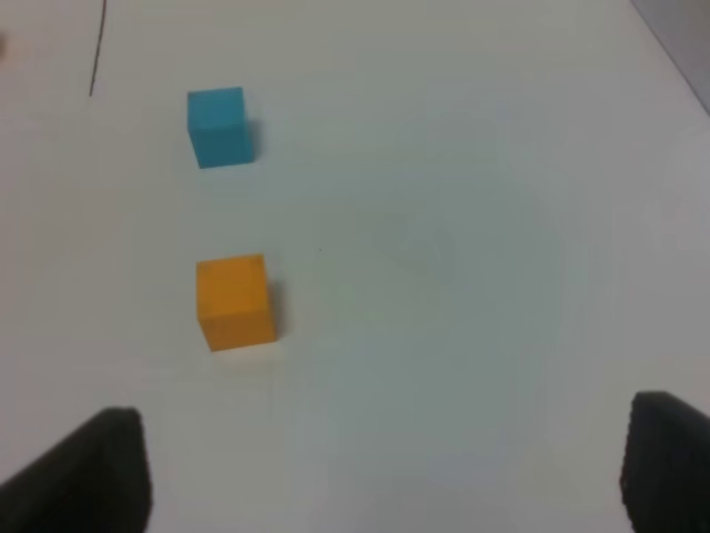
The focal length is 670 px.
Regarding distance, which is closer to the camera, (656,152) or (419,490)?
(419,490)

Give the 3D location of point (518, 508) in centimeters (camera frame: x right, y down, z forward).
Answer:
(8.2, 12.2, 34.7)

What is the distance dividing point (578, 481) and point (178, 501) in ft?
0.681

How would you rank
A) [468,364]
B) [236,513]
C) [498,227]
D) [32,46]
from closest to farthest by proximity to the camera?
[236,513] < [468,364] < [498,227] < [32,46]

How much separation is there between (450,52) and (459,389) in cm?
33.0

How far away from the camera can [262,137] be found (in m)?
0.526

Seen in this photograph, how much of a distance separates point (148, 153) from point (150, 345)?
0.569ft

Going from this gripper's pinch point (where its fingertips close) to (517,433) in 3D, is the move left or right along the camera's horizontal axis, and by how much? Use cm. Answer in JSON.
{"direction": "right", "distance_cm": 8.5}

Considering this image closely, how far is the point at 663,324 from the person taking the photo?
0.416m

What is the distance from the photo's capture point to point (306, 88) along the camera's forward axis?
56.4cm

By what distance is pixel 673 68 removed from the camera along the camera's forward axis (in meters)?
0.576

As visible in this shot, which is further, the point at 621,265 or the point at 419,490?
the point at 621,265

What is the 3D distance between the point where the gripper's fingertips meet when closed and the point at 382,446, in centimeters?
25.6

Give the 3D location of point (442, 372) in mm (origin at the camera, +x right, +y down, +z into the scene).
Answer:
(49, 61, 395)

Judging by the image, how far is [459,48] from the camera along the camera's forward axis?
1.960 feet

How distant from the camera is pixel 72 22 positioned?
0.624 meters

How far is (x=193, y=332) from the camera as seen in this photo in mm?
414

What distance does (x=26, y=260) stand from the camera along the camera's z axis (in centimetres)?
45.1

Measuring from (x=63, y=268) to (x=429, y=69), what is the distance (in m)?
0.333

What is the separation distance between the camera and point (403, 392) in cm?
38.7

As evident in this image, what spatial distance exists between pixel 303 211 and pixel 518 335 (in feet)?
0.562

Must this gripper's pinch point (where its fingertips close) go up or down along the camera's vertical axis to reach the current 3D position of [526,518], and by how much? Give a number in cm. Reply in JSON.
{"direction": "down", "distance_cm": 9.6}

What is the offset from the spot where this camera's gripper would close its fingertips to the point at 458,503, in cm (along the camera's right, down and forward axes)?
(4.9, 9.1, 22.8)

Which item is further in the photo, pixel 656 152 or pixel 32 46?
pixel 32 46

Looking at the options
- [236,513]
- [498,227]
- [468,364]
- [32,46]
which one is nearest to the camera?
[236,513]

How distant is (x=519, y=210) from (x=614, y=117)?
0.133 metres

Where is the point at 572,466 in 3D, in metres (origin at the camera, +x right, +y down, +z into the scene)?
(0.114, 0.105, 0.360)
